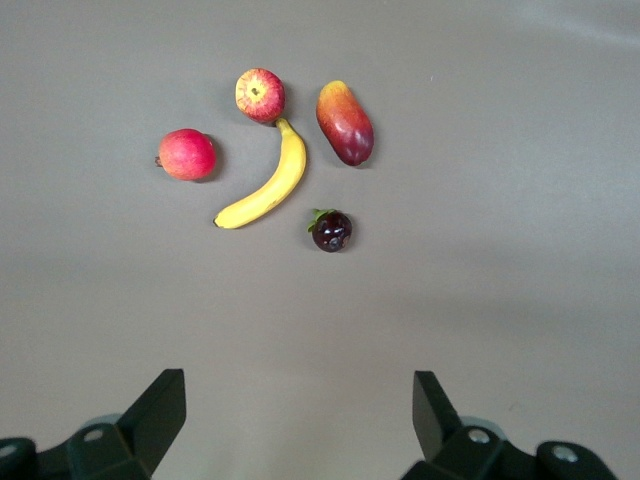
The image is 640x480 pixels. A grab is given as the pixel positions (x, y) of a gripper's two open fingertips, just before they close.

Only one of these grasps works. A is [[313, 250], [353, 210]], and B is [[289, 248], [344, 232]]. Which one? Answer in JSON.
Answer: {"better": "A", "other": "finger_hits_object"}

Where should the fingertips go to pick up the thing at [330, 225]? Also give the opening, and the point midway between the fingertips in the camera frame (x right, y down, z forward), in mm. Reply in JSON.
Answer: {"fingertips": [[306, 213], [354, 243]], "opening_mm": 84, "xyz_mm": [11, -23, 584]}

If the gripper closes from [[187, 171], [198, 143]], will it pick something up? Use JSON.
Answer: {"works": false, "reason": "too_narrow"}

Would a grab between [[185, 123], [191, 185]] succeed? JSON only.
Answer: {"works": true}

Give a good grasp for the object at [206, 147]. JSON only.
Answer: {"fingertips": [[184, 185], [195, 124]]}

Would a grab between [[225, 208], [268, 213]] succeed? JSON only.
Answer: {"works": false, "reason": "too_narrow"}

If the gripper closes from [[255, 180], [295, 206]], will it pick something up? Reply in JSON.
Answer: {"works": true}

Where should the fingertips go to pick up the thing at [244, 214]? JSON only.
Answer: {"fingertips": [[260, 180], [294, 201]]}

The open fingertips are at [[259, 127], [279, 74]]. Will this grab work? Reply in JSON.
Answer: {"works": true}

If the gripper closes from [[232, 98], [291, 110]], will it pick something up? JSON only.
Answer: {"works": true}

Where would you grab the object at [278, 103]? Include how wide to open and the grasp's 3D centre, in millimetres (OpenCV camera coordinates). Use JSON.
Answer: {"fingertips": [[242, 120], [285, 74]], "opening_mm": 90, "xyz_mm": [-86, -210, 556]}

